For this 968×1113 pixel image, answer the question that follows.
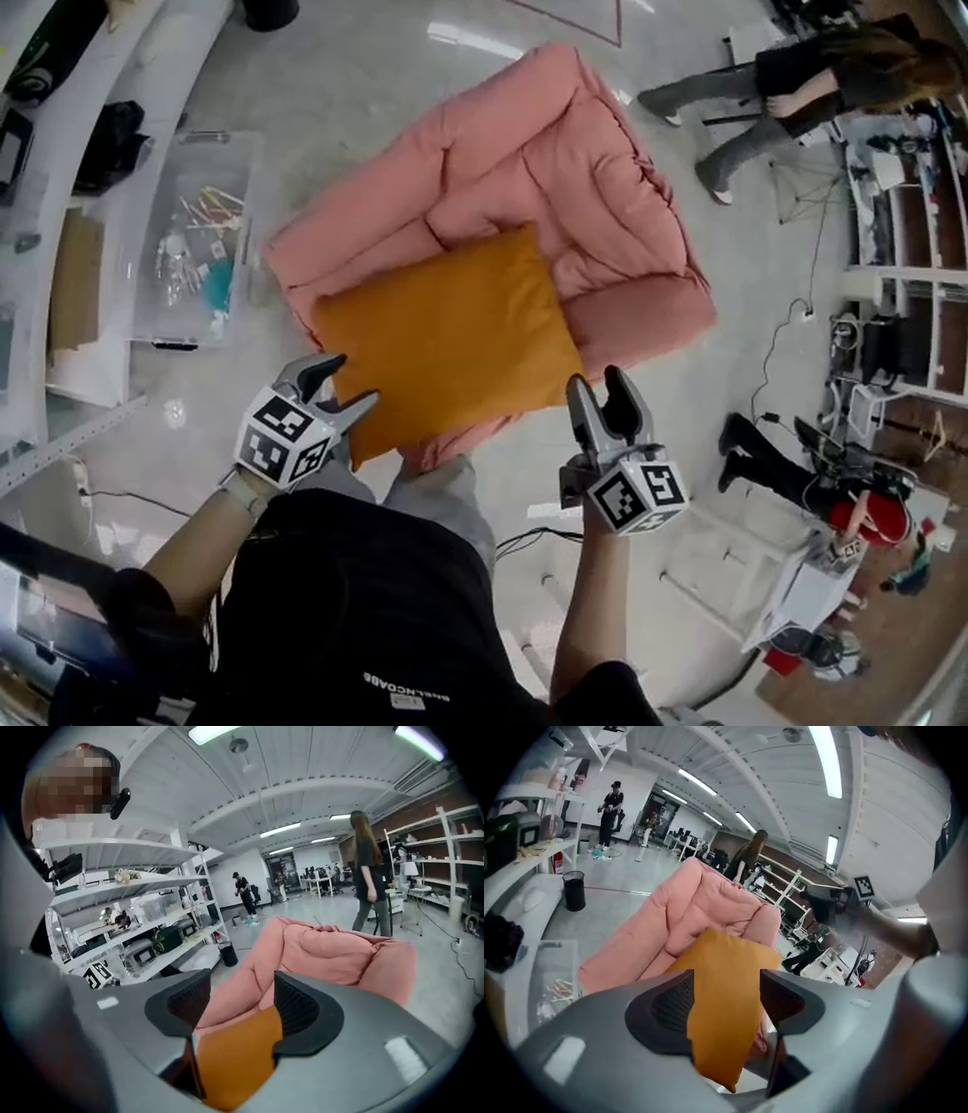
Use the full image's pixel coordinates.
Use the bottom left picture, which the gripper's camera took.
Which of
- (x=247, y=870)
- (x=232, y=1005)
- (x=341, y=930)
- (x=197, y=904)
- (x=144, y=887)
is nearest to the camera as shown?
(x=341, y=930)

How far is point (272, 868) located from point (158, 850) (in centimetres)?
489.5

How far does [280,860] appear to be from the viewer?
194.43 inches

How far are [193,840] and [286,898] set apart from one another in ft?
13.49

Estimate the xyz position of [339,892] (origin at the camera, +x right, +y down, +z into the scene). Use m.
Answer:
(3.769, -0.842, 3.550)

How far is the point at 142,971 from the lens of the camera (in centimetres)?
76.5

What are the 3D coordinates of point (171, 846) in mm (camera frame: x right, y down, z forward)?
(-894, -860, 1177)

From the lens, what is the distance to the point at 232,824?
256.5 cm

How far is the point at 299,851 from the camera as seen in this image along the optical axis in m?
4.61

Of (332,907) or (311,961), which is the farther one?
(332,907)

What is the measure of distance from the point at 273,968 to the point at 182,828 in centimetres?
281.3

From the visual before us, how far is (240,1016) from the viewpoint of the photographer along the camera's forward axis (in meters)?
0.47

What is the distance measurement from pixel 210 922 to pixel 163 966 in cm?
109.6

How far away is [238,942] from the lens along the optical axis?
2.39 metres

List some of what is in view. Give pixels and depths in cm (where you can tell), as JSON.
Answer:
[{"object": "cushion", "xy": [234, 1058]}, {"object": "armchair", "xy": [325, 946], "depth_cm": 32.7}]

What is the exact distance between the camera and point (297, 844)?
437.8 cm

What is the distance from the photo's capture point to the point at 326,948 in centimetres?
32.1

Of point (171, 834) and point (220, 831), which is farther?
point (220, 831)
